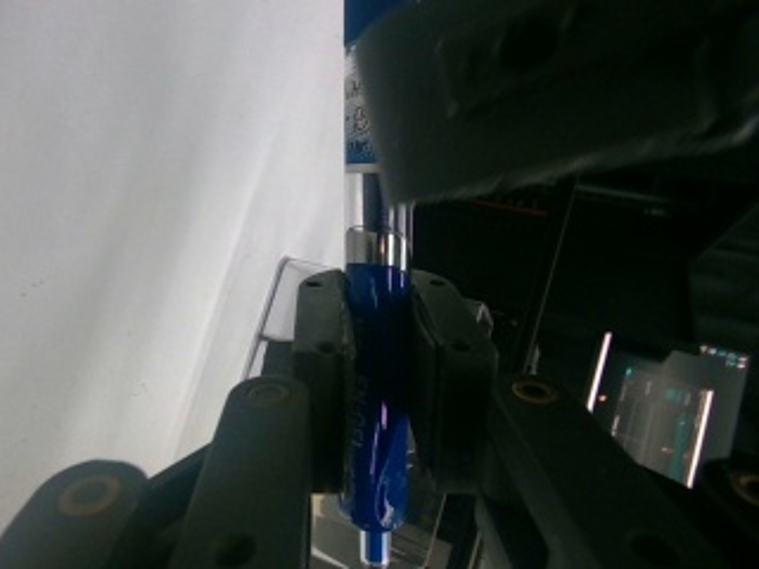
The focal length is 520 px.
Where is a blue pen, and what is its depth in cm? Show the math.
Location: (378, 235)
Opposite edges: (348, 283), (410, 283)
Apparent size = 410 - 348 = 62 px
Actual size ~ 1.1 cm
Distance from the camera = focal length * actual size / apparent size = 520 * 1.1 / 62 = 9.2 cm
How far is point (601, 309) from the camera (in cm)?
182.7
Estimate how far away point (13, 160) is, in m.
0.129
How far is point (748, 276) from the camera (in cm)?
199.6
